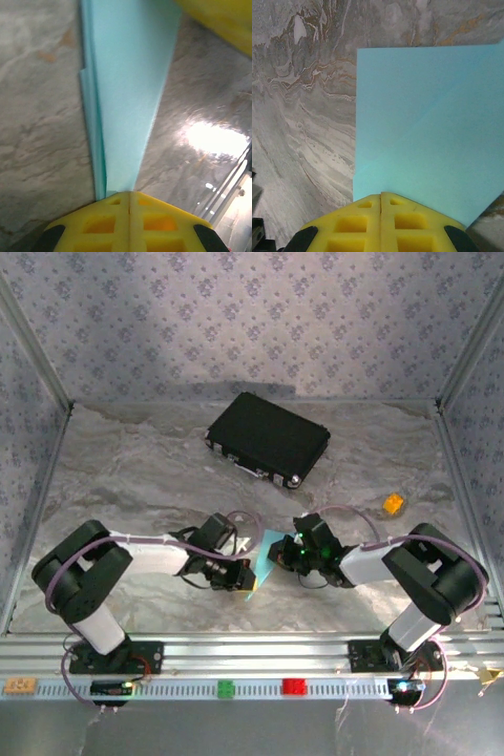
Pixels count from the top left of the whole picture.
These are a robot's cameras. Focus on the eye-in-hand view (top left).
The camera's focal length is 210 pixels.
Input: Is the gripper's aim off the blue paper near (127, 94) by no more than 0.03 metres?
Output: nope
